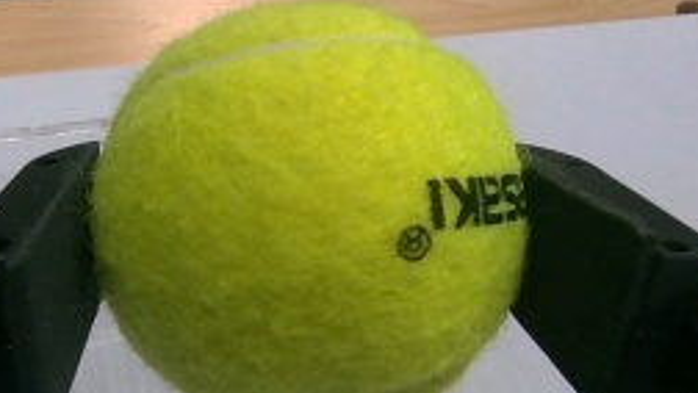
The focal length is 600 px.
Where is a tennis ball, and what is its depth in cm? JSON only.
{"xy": [308, 225], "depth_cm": 7.8}
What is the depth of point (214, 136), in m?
0.080
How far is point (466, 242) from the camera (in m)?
0.083
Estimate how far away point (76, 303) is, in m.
0.093
